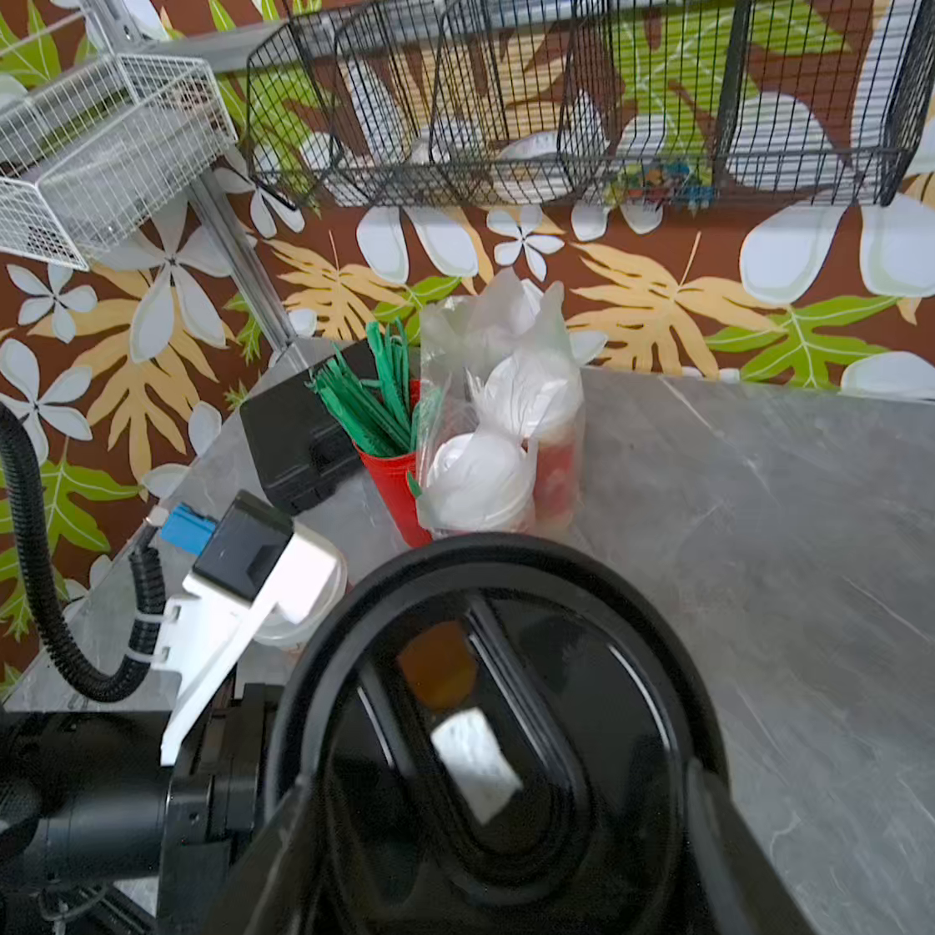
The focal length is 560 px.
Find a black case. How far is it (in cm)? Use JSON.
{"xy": [304, 456], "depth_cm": 69.6}
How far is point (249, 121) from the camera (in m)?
0.700
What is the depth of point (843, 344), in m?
0.626
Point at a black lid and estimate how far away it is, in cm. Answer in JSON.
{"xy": [505, 891], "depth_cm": 9.0}
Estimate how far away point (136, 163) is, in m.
0.592
